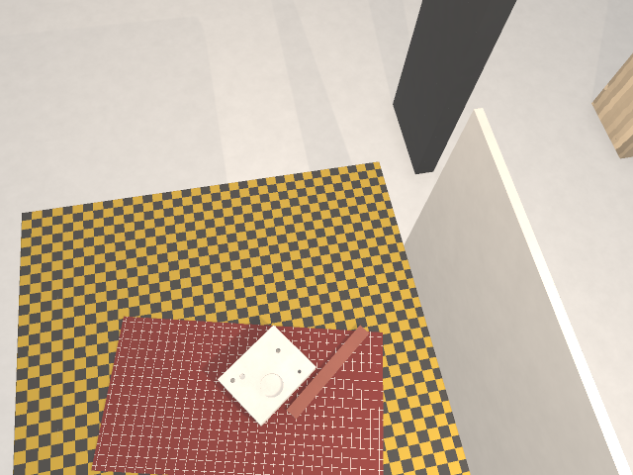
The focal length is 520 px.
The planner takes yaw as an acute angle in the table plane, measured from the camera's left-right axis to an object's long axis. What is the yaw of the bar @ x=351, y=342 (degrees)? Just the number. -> 49
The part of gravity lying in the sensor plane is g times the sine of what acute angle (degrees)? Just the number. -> 25
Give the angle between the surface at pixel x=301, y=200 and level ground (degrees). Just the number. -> 0
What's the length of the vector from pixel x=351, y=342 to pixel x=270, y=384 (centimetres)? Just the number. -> 17.4
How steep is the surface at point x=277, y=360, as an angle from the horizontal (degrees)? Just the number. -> 0
